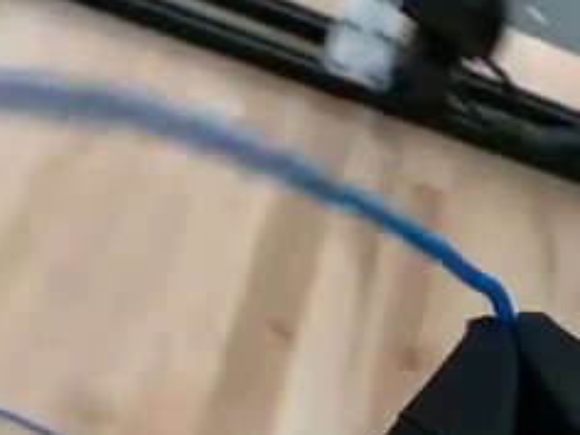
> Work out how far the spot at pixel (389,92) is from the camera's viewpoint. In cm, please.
Close to 66.7 centimeters.
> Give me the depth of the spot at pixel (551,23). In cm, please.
About 205.4 centimeters from the camera.
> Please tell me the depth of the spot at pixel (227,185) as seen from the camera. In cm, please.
Estimated at 60.0 centimeters.
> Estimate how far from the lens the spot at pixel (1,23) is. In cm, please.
It's roughly 63.9 centimeters from the lens.
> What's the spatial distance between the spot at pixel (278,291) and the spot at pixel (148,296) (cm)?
Looks like 8.5 centimeters.
